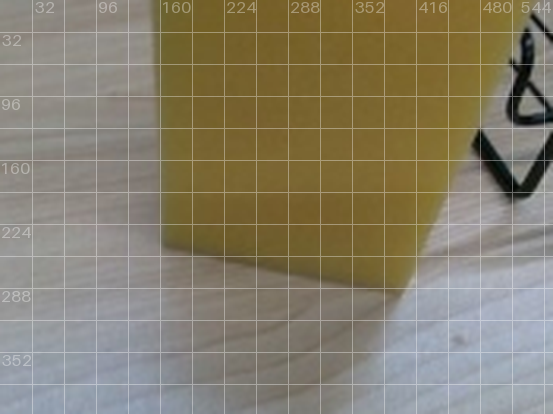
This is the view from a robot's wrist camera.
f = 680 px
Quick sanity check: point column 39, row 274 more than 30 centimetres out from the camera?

no

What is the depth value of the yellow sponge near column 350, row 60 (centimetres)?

13.5 centimetres

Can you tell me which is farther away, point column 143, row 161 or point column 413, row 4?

point column 143, row 161

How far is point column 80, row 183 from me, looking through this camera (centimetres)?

20.5 centimetres

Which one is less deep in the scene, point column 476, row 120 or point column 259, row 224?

point column 476, row 120

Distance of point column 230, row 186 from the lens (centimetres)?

16.9 centimetres

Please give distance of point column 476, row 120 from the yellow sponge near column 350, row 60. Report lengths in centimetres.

2.9 centimetres

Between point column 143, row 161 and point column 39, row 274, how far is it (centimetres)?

5.0 centimetres

